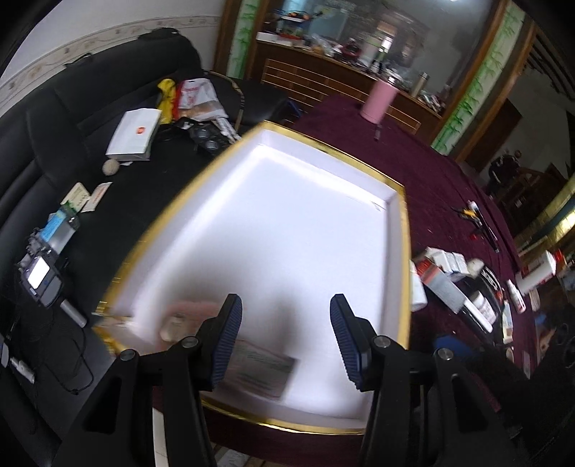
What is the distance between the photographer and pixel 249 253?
0.212 m

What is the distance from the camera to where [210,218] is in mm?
222

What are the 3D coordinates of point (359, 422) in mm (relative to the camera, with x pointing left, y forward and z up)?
(-64, 136, -156)

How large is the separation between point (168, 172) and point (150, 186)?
3.44 inches

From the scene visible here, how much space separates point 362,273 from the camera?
0.235m

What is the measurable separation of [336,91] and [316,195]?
1104 mm

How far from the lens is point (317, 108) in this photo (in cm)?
49.2

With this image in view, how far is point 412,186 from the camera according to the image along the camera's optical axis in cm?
40.8

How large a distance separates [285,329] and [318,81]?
1.296 m

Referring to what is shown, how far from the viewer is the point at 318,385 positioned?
15.6cm

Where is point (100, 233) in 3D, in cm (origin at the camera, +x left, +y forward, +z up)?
(56.9, 49.9, 2.5)

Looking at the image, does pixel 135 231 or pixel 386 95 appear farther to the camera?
pixel 135 231

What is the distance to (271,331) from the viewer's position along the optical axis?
0.175 meters

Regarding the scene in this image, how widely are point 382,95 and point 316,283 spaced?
586mm

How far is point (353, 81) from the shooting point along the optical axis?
93.7 centimetres

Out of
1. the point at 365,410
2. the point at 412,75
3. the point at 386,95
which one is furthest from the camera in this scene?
the point at 412,75

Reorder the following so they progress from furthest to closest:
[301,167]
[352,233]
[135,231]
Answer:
[135,231], [301,167], [352,233]

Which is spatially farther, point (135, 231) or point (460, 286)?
point (135, 231)

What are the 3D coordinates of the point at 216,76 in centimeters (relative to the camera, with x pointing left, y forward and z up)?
(42.6, 101.7, 100.8)

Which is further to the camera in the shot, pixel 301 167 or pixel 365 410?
pixel 301 167

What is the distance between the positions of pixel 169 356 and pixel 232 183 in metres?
0.225

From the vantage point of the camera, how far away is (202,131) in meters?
0.830

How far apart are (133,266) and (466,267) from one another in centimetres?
42.3
